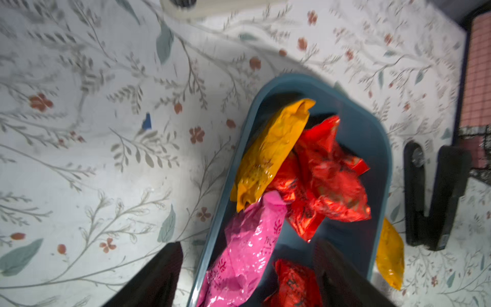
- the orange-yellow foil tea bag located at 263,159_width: 1.2in
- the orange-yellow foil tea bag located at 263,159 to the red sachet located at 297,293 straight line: 5.5in
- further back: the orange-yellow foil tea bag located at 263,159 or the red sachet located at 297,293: The red sachet
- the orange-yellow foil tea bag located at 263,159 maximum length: 3.9in
